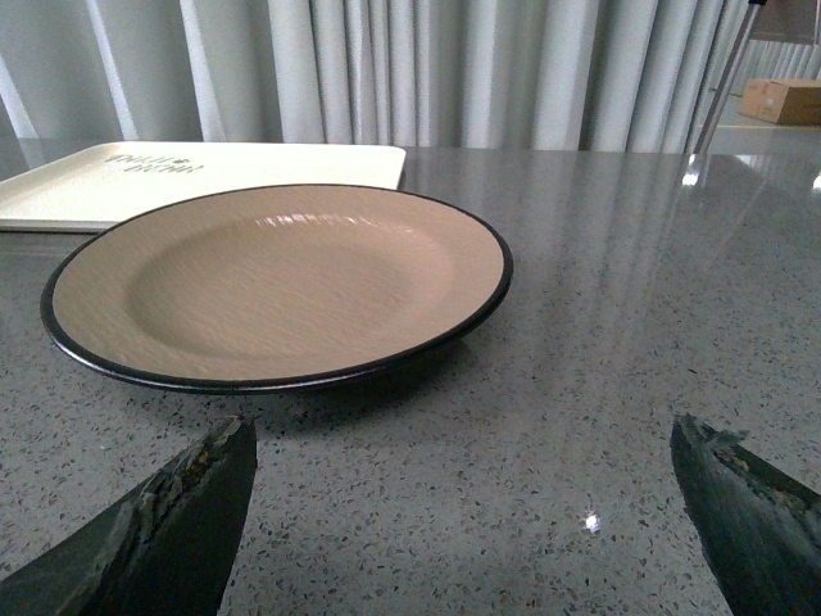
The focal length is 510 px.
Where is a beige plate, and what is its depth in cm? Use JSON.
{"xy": [277, 277], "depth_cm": 30.1}
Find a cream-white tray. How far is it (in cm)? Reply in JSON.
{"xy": [193, 175], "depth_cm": 55.1}
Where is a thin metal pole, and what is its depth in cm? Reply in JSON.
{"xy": [727, 73], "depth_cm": 62.9}
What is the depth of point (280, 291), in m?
0.287
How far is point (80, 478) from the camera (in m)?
0.196
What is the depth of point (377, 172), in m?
0.555
